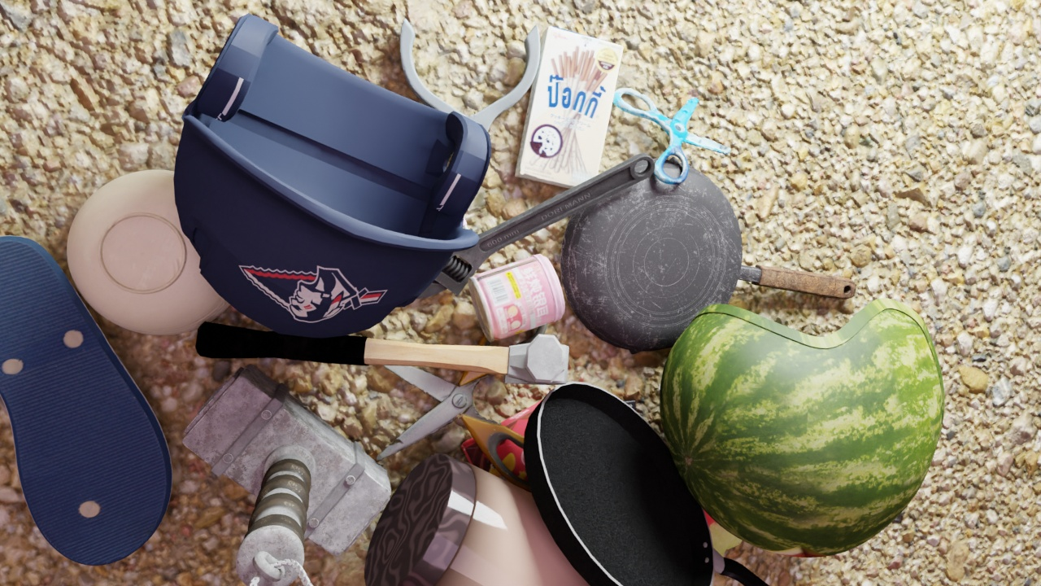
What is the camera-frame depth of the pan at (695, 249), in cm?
78.7
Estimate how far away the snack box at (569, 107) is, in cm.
75.0
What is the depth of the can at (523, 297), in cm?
71.5
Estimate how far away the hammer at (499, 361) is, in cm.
67.2
